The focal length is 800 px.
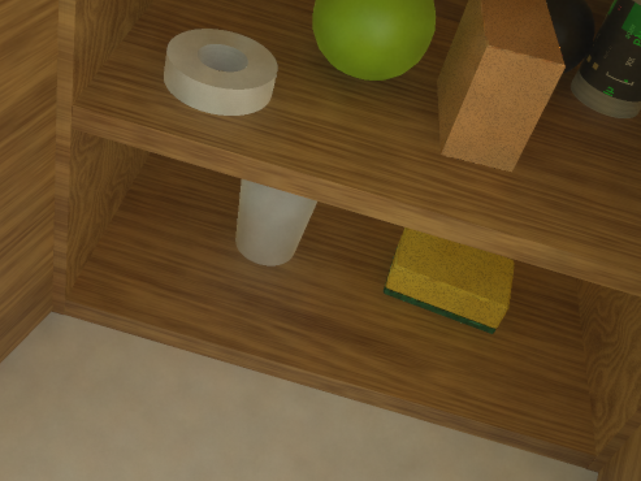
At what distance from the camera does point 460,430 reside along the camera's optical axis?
1.919 feet

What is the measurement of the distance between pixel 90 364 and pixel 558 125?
1.213 feet

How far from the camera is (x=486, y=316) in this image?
0.63m

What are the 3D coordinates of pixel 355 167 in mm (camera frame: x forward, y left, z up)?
(476, -21, 44)

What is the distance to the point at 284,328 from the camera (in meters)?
0.59

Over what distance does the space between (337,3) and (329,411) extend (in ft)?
0.92

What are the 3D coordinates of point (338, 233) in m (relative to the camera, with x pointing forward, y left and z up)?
(0.688, -0.016, 0.006)

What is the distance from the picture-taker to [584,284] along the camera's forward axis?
696 millimetres

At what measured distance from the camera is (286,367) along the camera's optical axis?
571mm

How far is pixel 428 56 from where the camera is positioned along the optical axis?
60.1 centimetres

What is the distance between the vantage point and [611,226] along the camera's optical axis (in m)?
0.49

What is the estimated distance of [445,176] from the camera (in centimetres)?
49.1

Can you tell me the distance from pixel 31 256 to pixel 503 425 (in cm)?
34.8

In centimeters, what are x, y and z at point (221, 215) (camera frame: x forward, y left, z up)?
(66.9, 8.3, 2.1)

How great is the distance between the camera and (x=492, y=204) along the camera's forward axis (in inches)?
18.92

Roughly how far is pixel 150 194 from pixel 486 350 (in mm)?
304
